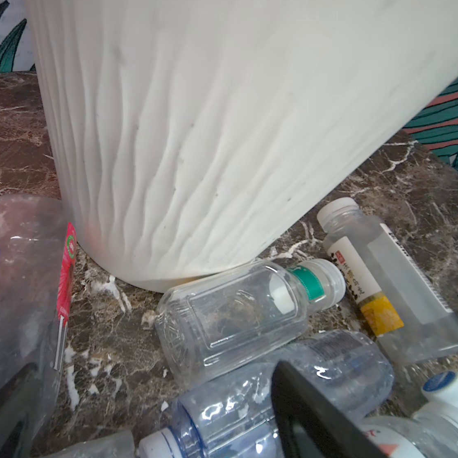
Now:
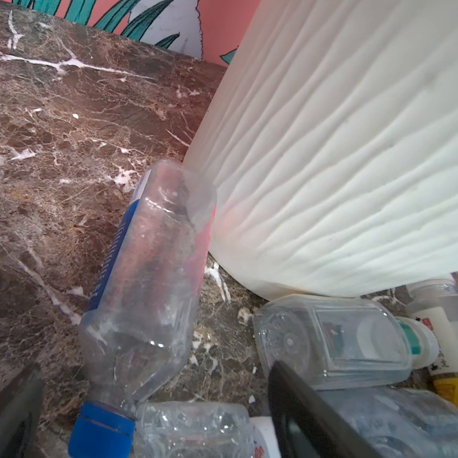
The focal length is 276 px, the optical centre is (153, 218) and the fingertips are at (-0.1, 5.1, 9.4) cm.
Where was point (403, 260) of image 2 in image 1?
[236, 224]
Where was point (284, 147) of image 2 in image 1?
[80, 152]
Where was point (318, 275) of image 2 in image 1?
[186, 260]
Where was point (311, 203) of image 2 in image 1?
[127, 199]
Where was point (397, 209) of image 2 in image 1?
[188, 184]
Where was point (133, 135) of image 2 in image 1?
[5, 173]
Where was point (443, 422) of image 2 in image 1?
[348, 359]
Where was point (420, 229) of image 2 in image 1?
[218, 194]
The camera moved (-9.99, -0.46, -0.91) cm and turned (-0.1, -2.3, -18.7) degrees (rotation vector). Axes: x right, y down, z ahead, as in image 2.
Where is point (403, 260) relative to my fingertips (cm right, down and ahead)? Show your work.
Same point in image 1: (236, 224)
Lens distortion: small
With the camera's turn undone = (236, 224) rotated by (0.1, 2.3, 18.7) degrees = (242, 252)
Parallax in x = 242 − 403 = -161 px
Pixels from centre = 242 − 153 = 89 px
Depth = (focal length × move right − pixels from centre × move ahead) / parallax = (276 × (-9.99) − 89 × (-0.91)) / (-161) = (-2757.24 − (-80.99)) / (-161) = -2676.25 / (-161) = 16.6 cm
Right of the camera = (x − centre x) × depth / focal length = (403 − 153) × 16.6 / 276 = 15.0 cm
Down from the camera = (y − centre y) × depth / focal length = (260 − 218) × 16.6 / 276 = 2.5 cm
From the fingertips = (right, down, depth) − fingertips = (15.0, 2.5, 16.6) − (-0.1, 5.1, 9.4) = (15.1, -2.6, 7.2) cm
If I closed now, would that point be between the fingertips? no
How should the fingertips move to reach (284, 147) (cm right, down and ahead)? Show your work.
Same point in image 1: (80, 152)
Lens distortion: small
With the camera's turn undone = (80, 152) rotated by (0.1, 2.3, 18.7) degrees = (116, 134)
Parallax in x = 116 − 284 = -168 px
Pixels from centre = 116 − 153 = -37 px
Depth = (focal length × move right − pixels from centre × move ahead) / parallax = (276 × (-9.99) − (-37) × (-0.91)) / (-168) = (-2757.24 − 33.67) / (-168) = -2790.91 / (-168) = 16.6 cm
Right of the camera ≈ 7.9 cm
Down from the camera ≈ -4.0 cm
From the fingertips = (right, down, depth) − fingertips = (7.9, -4.0, 16.6) − (-0.1, 5.1, 9.4) = (8.0, -9.1, 7.2) cm
If I closed now, would that point be between the fingertips? no
